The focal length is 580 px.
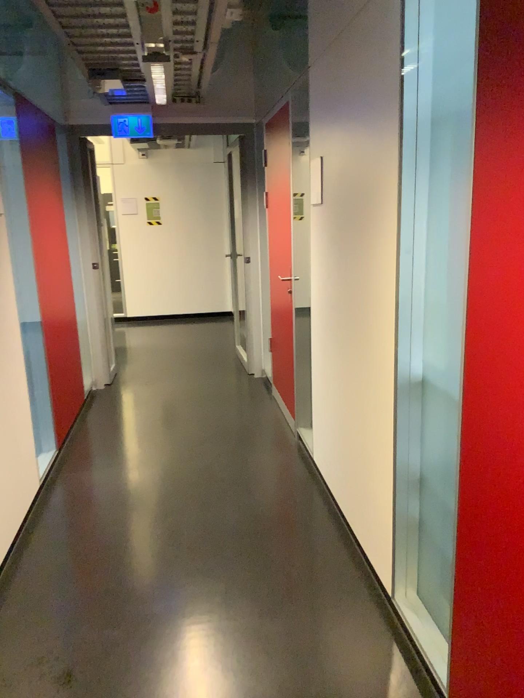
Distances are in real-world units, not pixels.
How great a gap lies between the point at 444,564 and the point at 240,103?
3.91m

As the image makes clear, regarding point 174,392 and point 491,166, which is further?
point 174,392

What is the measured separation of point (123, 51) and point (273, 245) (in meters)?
1.80

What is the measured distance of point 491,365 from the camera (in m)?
1.34

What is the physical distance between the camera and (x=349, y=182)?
2.32m

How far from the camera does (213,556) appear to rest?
2.52 meters

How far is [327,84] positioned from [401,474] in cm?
164

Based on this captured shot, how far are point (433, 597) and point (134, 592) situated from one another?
1150mm

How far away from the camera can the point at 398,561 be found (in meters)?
2.08

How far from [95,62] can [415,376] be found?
8.79 feet

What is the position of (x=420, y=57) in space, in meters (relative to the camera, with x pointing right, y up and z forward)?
(0.47, 0.84, 1.71)

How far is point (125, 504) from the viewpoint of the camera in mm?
3000

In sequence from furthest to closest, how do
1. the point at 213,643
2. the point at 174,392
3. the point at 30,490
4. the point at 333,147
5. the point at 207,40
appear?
the point at 174,392, the point at 207,40, the point at 30,490, the point at 333,147, the point at 213,643

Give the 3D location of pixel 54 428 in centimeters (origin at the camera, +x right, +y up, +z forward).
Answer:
(-124, -52, 350)

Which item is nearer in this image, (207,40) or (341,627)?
(341,627)

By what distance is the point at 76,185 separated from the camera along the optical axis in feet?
14.3

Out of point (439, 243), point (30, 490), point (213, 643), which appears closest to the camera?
point (439, 243)

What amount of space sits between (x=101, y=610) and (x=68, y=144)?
322cm

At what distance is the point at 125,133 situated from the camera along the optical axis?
4605 millimetres

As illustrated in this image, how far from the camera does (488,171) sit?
1267 mm

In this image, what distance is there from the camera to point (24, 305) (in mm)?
2875

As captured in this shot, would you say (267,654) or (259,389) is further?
(259,389)

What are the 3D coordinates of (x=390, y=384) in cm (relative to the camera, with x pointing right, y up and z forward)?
(44, -15, 197)
